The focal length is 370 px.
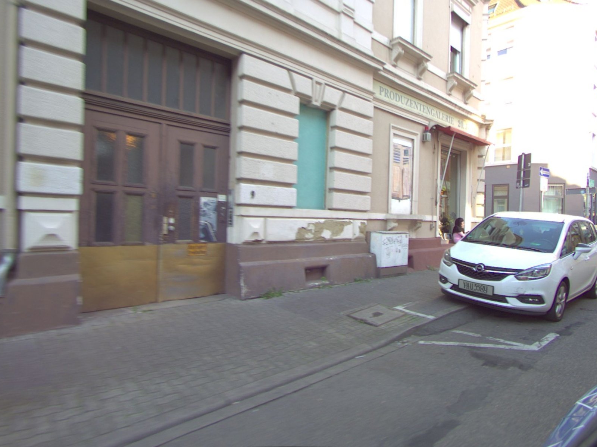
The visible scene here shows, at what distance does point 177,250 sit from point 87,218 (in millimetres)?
1350

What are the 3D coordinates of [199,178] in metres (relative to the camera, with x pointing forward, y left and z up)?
(5.89, 1.59, 0.70)

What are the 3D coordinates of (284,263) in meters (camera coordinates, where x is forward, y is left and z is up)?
(6.59, 0.25, -0.69)

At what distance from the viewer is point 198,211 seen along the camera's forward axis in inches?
233

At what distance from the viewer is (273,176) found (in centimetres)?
648

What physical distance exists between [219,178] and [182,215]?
872 mm

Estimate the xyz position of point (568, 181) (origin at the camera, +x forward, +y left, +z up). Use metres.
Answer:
(23.83, -17.14, 2.59)

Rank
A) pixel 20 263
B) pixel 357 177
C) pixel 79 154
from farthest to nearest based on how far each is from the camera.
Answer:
pixel 357 177 → pixel 79 154 → pixel 20 263

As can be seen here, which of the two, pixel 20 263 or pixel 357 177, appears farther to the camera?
pixel 357 177

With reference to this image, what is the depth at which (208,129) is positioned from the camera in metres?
5.95

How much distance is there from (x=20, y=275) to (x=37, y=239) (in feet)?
1.36

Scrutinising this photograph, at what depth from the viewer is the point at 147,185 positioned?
538 centimetres

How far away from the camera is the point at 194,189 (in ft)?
19.2

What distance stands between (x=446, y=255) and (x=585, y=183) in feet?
76.9

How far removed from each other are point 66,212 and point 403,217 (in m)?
7.64

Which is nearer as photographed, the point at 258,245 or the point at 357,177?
the point at 258,245

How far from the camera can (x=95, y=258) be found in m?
4.93

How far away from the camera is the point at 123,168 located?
5.12m

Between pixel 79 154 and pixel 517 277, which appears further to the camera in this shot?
pixel 517 277

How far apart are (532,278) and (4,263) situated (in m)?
6.86

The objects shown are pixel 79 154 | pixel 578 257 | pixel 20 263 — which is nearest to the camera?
pixel 20 263

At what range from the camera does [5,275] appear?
3980 mm

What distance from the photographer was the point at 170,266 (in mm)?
5640
